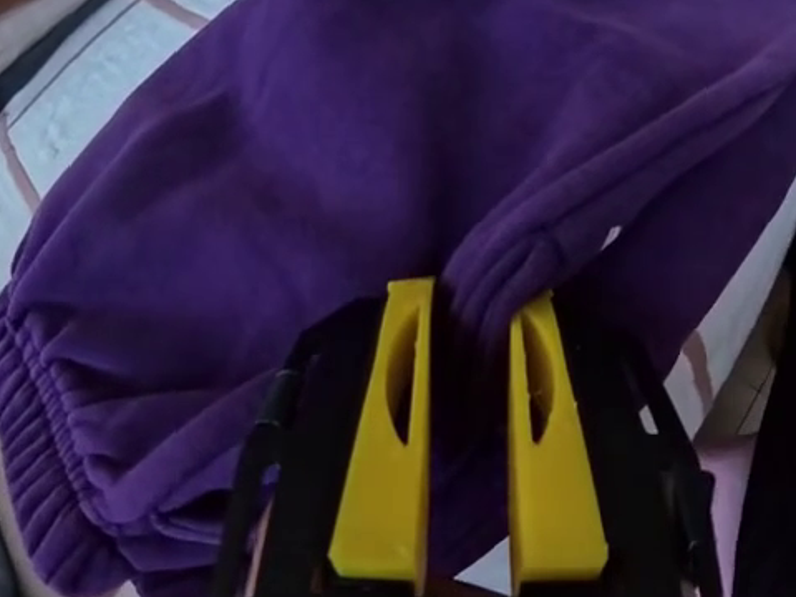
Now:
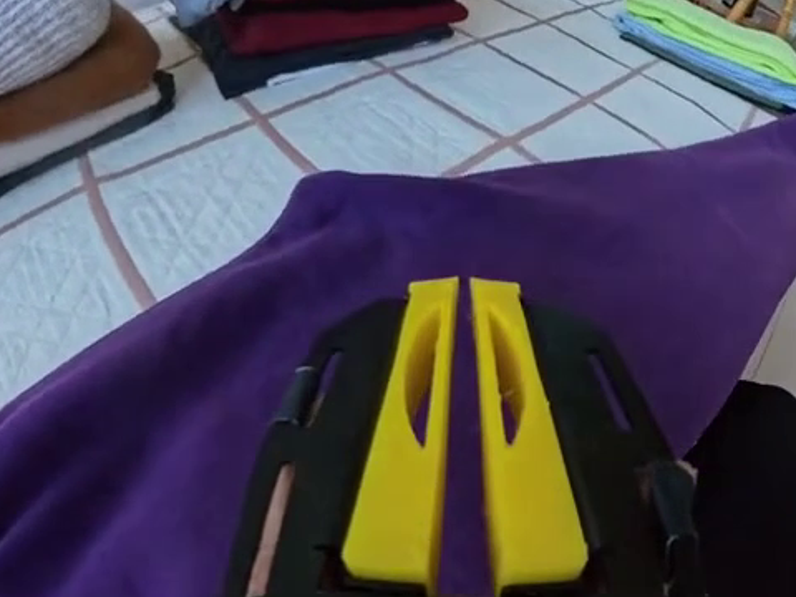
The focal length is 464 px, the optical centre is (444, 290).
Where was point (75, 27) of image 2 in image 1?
out of view
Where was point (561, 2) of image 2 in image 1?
out of view
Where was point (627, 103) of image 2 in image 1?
out of view
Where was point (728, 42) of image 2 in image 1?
out of view
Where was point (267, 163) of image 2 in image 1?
out of view
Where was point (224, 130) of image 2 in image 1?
out of view
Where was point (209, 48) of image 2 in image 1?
out of view
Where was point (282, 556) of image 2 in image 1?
on the gripper
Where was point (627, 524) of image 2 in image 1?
on the gripper
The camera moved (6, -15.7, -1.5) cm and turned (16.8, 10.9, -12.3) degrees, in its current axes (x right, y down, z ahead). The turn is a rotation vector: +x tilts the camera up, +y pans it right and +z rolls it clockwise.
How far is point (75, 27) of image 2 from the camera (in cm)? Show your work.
Match in image 1: out of view, so can't triangulate
Estimated depth: about 33.4 cm
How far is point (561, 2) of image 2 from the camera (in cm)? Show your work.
Match in image 1: out of view, so can't triangulate
Estimated depth: about 95.8 cm
